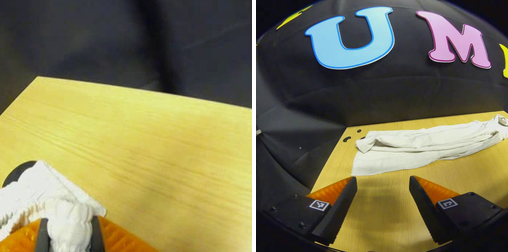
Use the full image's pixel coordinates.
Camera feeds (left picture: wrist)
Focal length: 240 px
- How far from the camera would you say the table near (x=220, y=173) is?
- 18.2 cm
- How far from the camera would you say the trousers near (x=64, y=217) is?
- 13.1 cm
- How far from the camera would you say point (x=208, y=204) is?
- 16.8 cm
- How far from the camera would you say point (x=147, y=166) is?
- 20.2 cm
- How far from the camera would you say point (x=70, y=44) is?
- 36.2 cm
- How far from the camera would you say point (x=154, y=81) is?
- 48.3 cm
